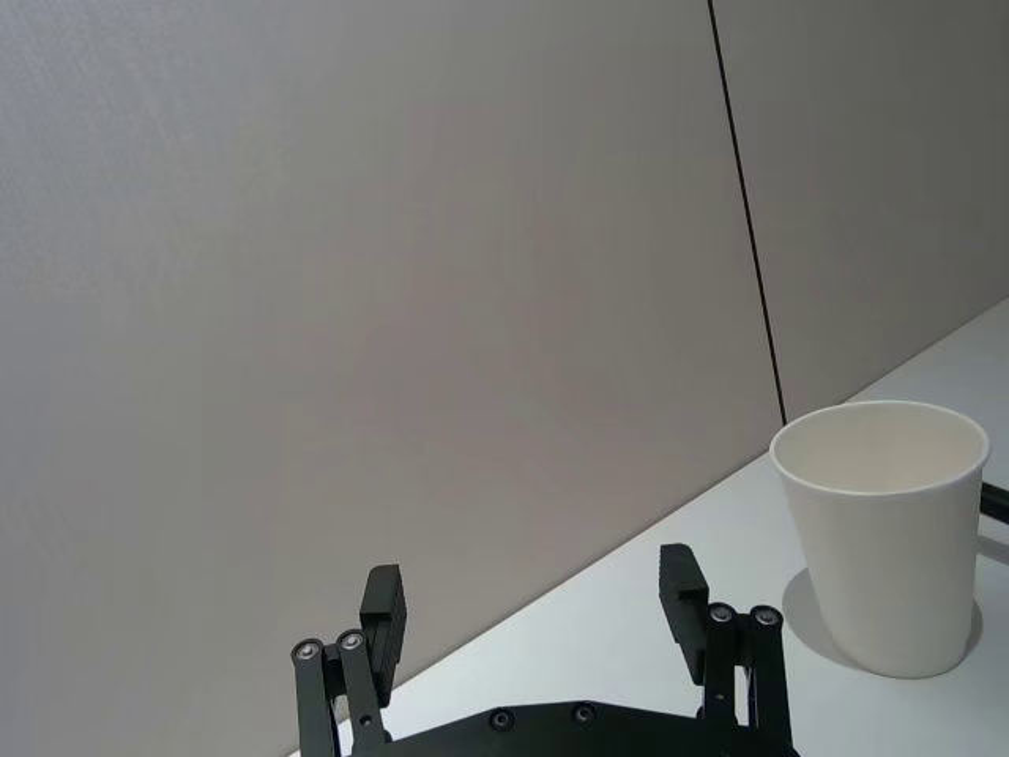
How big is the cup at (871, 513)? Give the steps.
Real size: about 13.0 cm
Opposite edges: (856, 661), (884, 401)
Apparent size = sqrt((884 - 856)^2 + (661 - 401)^2) = 262 px
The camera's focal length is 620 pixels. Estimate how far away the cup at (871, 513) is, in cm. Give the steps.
Depth = focal length * real size / apparent size = 620 * 13.0 / 262 = 30.8 cm
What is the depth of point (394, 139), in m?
0.34
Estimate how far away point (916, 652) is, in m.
0.29
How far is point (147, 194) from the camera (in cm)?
29.3
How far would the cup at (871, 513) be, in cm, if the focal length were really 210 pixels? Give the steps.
Depth = focal length * real size / apparent size = 210 * 13.0 / 262 = 10.4 cm
